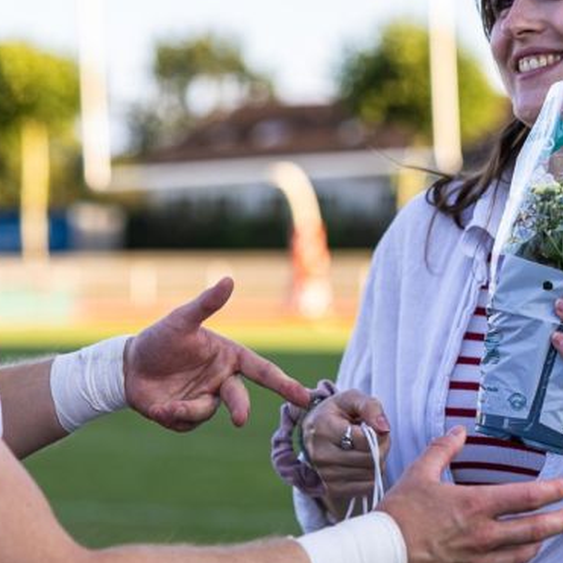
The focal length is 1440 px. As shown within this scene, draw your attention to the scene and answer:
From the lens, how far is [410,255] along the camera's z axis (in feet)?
9.78

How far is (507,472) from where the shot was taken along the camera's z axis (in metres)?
2.66

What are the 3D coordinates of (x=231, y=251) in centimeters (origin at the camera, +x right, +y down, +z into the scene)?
(-155, -94, 4461)

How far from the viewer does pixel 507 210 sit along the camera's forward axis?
7.66 ft

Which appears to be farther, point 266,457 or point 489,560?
point 266,457

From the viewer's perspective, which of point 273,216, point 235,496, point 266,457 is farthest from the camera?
point 273,216

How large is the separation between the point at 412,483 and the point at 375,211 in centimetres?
4251

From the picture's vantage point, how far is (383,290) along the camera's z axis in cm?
301

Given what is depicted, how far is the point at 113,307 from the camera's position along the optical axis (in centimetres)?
3455

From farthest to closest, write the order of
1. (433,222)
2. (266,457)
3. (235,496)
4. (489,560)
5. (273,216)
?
(273,216), (266,457), (235,496), (433,222), (489,560)

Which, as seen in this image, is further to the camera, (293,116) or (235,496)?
(293,116)

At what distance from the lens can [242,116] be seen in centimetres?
7025

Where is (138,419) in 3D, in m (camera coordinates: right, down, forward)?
(-1.46, 1.41, 14.94)

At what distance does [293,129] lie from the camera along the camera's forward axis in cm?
6775

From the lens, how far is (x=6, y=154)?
58.6 m

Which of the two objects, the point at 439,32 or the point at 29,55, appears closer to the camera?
the point at 439,32

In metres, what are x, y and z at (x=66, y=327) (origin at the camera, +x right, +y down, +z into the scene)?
(-4.20, 0.88, 28.26)

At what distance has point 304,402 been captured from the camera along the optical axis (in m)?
2.80

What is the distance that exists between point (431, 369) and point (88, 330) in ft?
78.0

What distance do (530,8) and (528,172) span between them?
59 cm

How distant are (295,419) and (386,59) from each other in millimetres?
44733

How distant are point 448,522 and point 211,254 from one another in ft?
140

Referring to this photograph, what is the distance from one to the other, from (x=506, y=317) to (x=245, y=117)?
2688 inches
